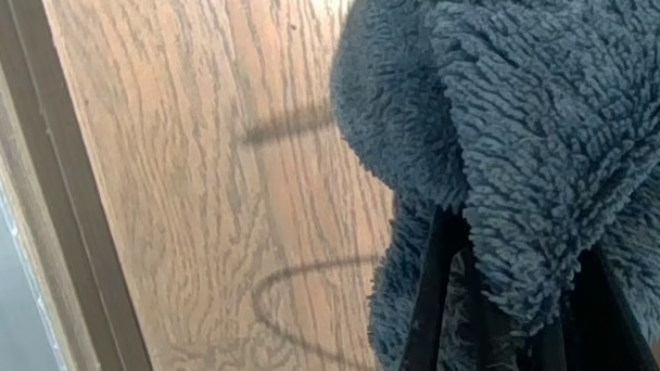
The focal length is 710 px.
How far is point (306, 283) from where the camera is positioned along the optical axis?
0.54 metres

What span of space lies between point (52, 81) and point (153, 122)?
0.214 ft

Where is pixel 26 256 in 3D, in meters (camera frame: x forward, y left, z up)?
(0.472, 0.186, -0.045)

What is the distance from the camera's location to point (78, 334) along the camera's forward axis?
0.50m

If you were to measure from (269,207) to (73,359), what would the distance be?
16.5cm

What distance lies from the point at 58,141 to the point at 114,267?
0.343 feet

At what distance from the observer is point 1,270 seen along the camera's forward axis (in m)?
0.46

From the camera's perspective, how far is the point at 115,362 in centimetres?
53.8

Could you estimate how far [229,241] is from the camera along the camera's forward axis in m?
0.53

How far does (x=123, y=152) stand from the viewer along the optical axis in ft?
1.71

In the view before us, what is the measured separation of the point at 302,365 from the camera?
56.2 centimetres

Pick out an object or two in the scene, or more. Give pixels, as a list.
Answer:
- small fuzzy grey fabric cloth [565, 42]

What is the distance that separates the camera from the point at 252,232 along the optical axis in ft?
1.73

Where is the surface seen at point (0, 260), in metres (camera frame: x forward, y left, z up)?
(0.458, 0.195, -0.046)

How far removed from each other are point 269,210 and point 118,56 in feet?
0.46
